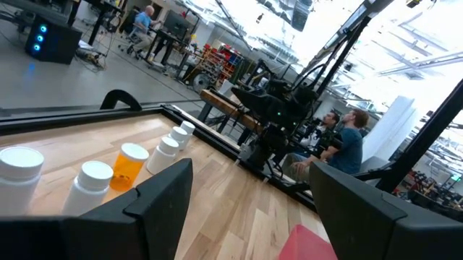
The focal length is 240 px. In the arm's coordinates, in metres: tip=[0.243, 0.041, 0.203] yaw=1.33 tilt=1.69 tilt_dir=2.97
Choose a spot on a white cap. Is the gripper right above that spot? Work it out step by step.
White cap: pixel (22, 159)
Going straight down, the gripper lands: below the image
Gap right in the image ≈ -0.176 m
Gap up in the image ≈ 0.117 m
Image right, in the arm's axes = (cos(yaw), sin(yaw)) = (cos(1.33), sin(1.33)) = (0.238, 0.971)
Image up, in the arm's axes = (-sin(yaw), cos(yaw)) = (-0.971, 0.238)
Move = gap right × image right + gap up × image up = -0.176 × (0.238, 0.971) + 0.117 × (-0.971, 0.238) = (-0.155, -0.143) m
Goal = tip + move = (0.243, 0.041) + (-0.155, -0.143) = (0.088, -0.102) m
Distance to move = √((-0.155)² + (-0.143)²) = 0.211 m
Lined up (within 0.02 m)? 0.211 ≥ 0.02, so no
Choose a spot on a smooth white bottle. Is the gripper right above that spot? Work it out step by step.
Smooth white bottle: pixel (161, 159)
Going straight down, the gripper lands: below the image
Gap right in the image ≈ -0.078 m
Gap up in the image ≈ 0.328 m
Image right, in the arm's axes = (cos(yaw), sin(yaw)) = (cos(1.33), sin(1.33)) = (0.238, 0.971)
Image up, in the arm's axes = (-sin(yaw), cos(yaw)) = (-0.971, 0.238)
Move = gap right × image right + gap up × image up = -0.078 × (0.238, 0.971) + 0.328 × (-0.971, 0.238) = (-0.337, 0.002) m
Goal = tip + move = (0.243, 0.041) + (-0.337, 0.002) = (-0.094, 0.043) m
Distance to move = √((-0.337)² + 0.002²) = 0.337 m
Lined up (within 0.02 m)? 0.337 ≥ 0.02, so no
